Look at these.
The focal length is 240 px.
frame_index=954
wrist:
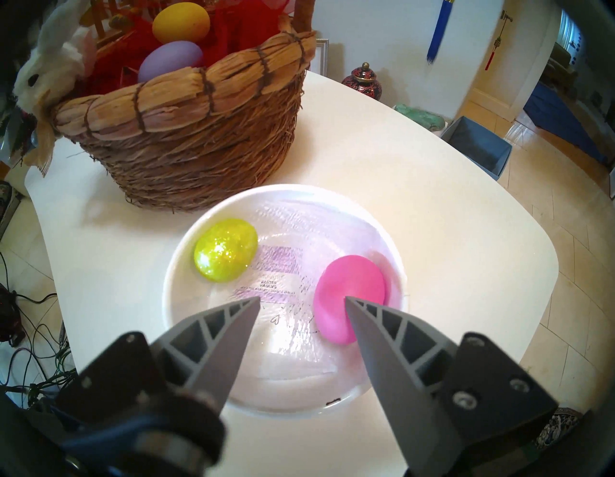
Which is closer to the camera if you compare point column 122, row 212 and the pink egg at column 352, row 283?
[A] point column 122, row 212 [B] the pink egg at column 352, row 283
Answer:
B
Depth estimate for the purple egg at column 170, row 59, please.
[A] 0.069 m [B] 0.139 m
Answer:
B
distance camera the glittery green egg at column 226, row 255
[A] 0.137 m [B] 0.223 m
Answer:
A
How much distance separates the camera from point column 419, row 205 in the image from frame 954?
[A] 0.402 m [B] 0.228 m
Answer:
B
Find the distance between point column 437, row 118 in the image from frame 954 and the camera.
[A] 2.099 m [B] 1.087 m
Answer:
B
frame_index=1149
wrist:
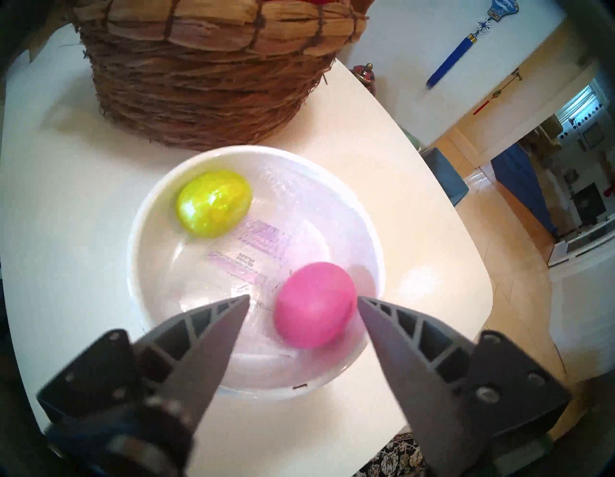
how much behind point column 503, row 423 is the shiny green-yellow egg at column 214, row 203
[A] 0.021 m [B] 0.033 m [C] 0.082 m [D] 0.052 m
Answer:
C
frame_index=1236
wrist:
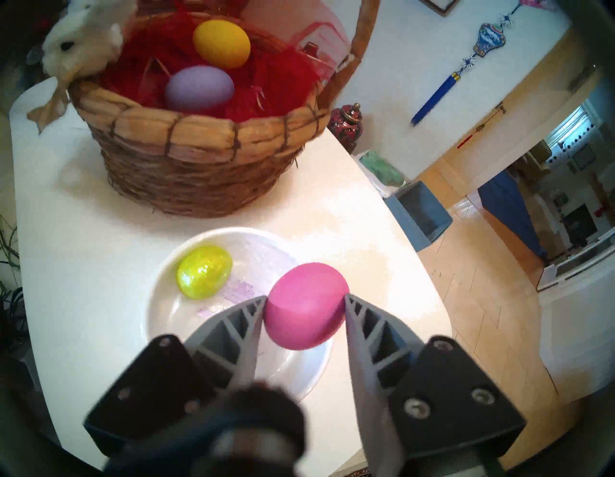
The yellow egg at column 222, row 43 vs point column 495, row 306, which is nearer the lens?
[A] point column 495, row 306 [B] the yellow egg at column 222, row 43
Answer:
B
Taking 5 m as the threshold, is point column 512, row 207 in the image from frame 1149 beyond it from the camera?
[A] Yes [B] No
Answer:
B
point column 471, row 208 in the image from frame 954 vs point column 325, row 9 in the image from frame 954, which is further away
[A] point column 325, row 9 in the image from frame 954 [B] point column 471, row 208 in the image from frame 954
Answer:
A
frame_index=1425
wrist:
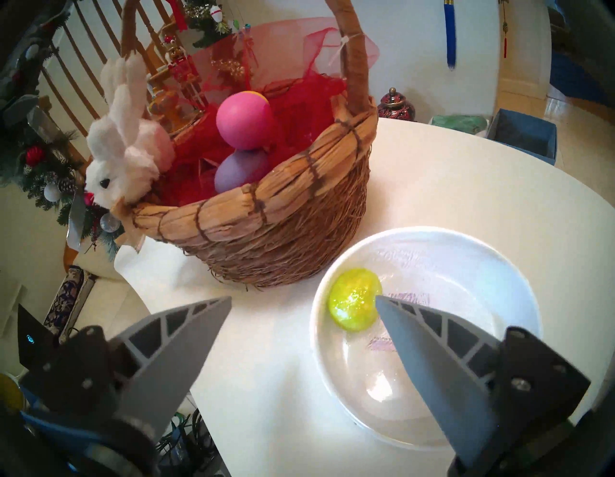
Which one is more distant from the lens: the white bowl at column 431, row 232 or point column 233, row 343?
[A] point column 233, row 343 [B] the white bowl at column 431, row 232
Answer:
A
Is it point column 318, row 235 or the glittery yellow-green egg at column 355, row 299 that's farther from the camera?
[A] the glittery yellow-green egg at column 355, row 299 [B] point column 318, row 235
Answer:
B
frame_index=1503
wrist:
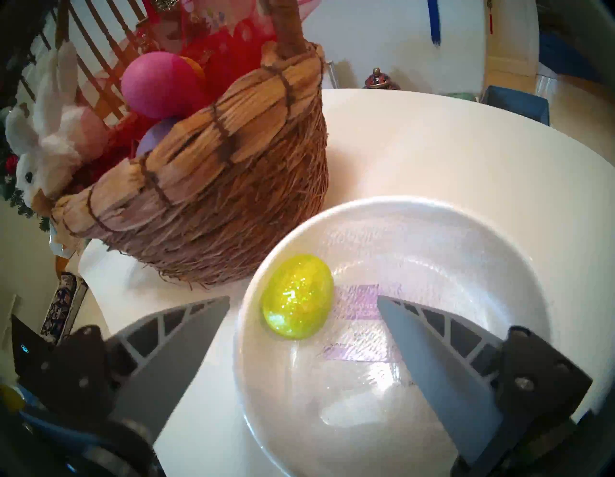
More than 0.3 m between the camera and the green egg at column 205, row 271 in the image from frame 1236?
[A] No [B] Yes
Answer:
A
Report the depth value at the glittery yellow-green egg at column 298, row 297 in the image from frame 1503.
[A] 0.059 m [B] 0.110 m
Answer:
B
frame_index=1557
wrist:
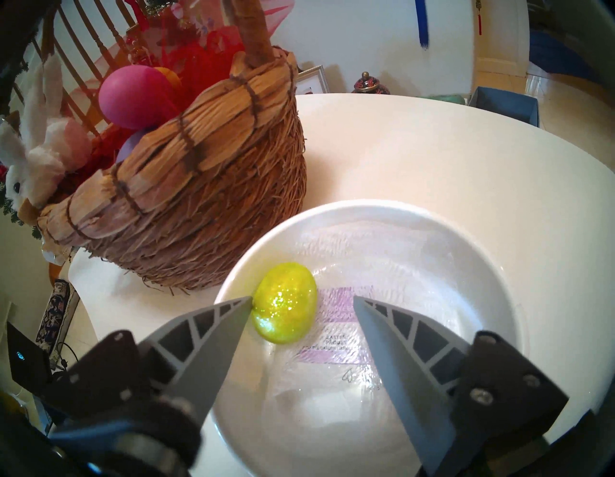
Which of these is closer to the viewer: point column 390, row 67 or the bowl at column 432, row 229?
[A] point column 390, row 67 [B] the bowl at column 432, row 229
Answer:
B
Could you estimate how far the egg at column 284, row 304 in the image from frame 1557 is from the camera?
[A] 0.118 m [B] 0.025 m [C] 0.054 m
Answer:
A
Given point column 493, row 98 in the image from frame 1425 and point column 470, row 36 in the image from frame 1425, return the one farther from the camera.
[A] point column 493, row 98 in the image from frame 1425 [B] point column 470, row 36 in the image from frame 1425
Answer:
A
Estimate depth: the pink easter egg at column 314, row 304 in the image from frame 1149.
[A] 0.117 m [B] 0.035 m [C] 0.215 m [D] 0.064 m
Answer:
A
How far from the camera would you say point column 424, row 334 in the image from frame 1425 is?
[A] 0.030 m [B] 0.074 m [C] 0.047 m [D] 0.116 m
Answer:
B
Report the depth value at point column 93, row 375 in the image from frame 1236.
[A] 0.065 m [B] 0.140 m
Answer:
B
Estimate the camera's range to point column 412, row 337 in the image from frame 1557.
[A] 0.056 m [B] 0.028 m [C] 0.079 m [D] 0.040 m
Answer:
C
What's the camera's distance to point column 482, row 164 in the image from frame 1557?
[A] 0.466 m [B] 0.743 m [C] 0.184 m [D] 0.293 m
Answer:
C
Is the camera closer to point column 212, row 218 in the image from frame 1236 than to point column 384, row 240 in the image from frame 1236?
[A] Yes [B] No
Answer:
A
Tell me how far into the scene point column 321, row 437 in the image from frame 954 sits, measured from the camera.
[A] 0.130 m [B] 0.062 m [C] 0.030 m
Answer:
A
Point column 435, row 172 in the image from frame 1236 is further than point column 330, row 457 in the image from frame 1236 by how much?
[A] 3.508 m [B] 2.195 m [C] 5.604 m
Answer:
B
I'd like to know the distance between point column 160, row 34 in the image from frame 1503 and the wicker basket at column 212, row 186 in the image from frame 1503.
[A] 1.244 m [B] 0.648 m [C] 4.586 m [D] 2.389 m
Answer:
A
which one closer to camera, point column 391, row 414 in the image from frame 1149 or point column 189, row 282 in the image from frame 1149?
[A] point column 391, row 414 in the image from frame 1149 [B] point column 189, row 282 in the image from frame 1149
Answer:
B
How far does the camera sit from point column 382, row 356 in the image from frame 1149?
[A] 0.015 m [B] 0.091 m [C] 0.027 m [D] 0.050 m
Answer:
B
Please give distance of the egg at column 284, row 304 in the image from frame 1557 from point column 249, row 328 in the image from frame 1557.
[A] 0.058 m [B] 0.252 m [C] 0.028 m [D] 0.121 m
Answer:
C
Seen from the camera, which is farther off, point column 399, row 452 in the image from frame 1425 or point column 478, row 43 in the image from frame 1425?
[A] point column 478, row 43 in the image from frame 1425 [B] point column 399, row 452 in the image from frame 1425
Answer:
A
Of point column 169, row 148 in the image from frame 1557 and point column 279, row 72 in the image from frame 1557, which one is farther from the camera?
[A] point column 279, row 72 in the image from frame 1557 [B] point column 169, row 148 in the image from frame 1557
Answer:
A
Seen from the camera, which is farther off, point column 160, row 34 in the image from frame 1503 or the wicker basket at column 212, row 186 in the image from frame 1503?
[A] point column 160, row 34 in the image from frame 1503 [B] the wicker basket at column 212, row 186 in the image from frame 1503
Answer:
A
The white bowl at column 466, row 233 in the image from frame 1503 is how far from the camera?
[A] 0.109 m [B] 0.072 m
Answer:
A
